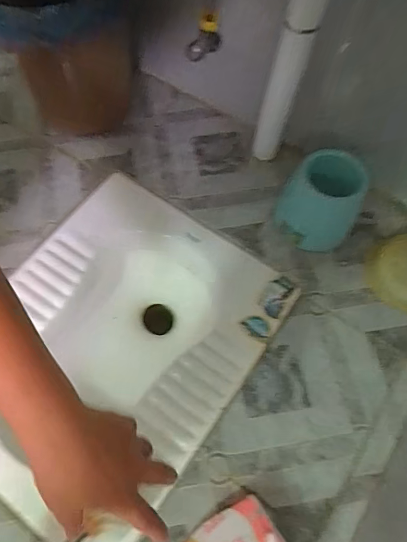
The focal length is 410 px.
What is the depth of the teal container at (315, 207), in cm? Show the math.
Opposite edges: (350, 154), (301, 248)
True size: about 17.3 cm
Size in the image = sqrt((350 - 301)^2 + (248 - 154)^2) = 106 px
Distance from the camera = focal length * true size / size in the image = 410 * 17.3 / 106 = 66.9 cm
